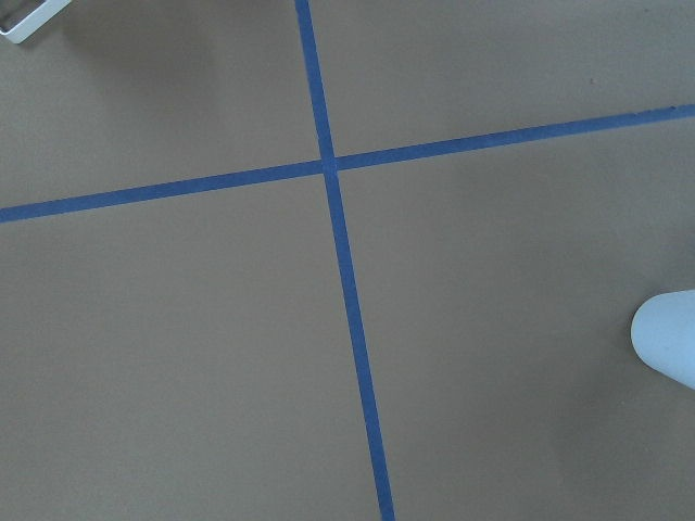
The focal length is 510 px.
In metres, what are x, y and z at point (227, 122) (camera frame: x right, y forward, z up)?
(-0.086, 0.360, 0.101)

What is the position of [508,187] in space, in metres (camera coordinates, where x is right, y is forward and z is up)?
(0.118, 0.371, 0.056)

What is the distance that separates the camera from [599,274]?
37.3 centimetres

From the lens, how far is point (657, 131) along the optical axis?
378 mm

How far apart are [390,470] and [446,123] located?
0.835 ft

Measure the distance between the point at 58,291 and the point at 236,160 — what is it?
0.505 feet

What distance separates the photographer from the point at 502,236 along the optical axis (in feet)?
1.21

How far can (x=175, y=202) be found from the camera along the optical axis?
14.05 inches

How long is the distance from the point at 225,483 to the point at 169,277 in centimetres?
15.0

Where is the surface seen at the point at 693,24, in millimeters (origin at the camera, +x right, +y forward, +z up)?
(263, 382, 183)

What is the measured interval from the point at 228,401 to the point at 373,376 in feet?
0.34

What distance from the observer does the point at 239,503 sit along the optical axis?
35.4 cm

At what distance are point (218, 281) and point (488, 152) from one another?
0.22 meters

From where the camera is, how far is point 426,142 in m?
0.37

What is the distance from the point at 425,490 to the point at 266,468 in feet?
0.38

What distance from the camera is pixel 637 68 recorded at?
378mm

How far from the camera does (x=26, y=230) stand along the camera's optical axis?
0.35 metres

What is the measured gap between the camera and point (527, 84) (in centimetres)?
37.3
